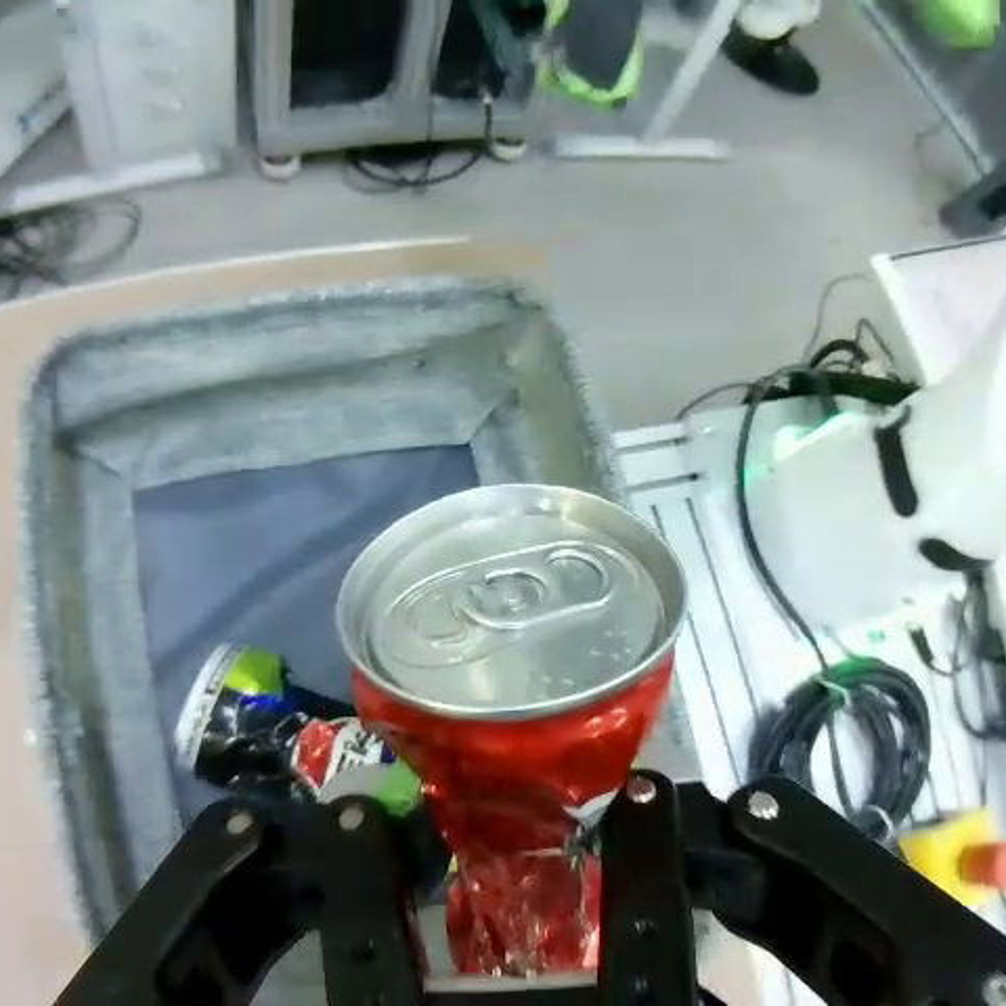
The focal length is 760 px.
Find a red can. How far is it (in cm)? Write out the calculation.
Pixel: (514, 617)
Endpoints: (355, 696), (637, 754)
Size in pixels = sqrt((637 - 355)**2 + (754 - 696)**2) = 288 px
True size ~ 4.3 cm
Distance = focal length * true size / size in pixels = 760 * 4.3 / 288 = 11.3 cm
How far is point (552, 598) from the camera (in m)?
0.117
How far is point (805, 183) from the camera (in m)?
1.730
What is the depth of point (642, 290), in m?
1.486
